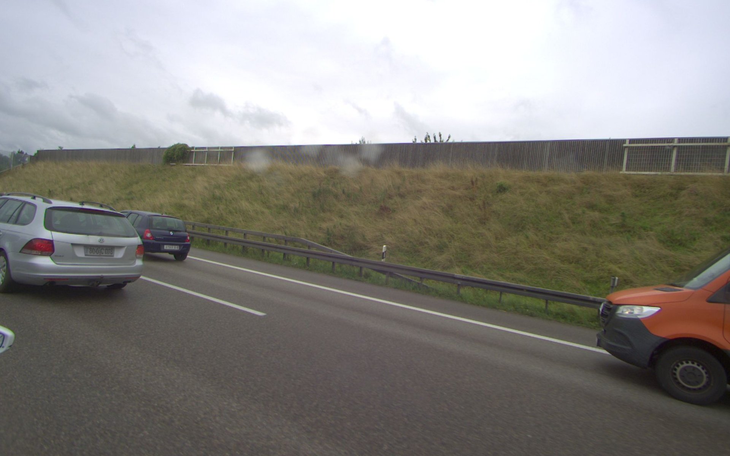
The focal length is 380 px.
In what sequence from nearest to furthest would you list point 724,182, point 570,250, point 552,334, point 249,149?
point 552,334 < point 570,250 < point 724,182 < point 249,149

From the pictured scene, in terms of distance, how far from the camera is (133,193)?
34.7 metres

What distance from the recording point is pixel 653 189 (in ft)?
59.3

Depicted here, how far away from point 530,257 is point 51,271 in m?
15.2

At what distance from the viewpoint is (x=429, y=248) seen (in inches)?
697

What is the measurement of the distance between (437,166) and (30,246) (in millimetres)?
21308

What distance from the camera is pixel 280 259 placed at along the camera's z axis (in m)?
16.1

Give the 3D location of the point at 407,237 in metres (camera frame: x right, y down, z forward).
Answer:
(2.00, -0.02, 18.48)

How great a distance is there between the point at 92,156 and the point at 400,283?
5673 centimetres

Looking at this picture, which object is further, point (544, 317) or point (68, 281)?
point (544, 317)

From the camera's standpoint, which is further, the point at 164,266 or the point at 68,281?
the point at 164,266

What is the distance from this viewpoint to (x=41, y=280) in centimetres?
478

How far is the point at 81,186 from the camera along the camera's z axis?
4219 centimetres

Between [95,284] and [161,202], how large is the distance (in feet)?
93.5

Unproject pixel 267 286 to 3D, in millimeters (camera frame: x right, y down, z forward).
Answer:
(-2496, 1170, 9458)

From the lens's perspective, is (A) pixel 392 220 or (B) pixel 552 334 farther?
(A) pixel 392 220

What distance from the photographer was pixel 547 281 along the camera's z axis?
14380 mm

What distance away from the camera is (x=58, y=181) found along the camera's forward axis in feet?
153

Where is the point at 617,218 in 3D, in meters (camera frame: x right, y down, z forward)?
(11.14, -0.85, 16.69)

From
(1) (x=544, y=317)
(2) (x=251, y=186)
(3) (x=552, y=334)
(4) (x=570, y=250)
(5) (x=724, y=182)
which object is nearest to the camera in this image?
(3) (x=552, y=334)

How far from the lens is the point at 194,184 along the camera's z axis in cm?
3169

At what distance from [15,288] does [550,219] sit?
18177 millimetres

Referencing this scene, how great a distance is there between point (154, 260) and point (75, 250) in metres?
0.98
